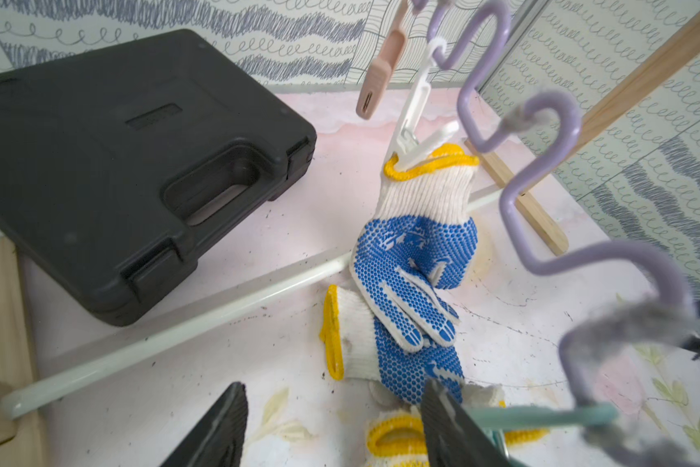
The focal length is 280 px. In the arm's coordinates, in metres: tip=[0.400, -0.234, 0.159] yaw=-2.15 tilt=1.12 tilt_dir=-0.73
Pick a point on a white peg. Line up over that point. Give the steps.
White peg: pixel (411, 111)
Going straight down, the gripper lands at: (277, 428)
Gap right in the picture ≈ 0.040 m
Gap up in the picture ≈ 0.141 m
Picture right, in the arm's axes = (cos(yaw), sin(yaw)) = (cos(-2.15), sin(-2.15)) = (-0.547, -0.837)
Picture up, in the arm's axes = (-sin(yaw), cos(yaw)) = (0.837, -0.547)
Move = gap right × picture right + gap up × picture up = 0.040 × (-0.547, -0.837) + 0.141 × (0.837, -0.547) = (0.096, -0.111) m
Target = tip + move = (0.400, -0.234) + (0.096, -0.111) = (0.496, -0.345) m
Distance to move = √(0.096² + (-0.111)²) = 0.147 m
Already lined up (within 0.02 m)? 0.147 ≥ 0.02, so no
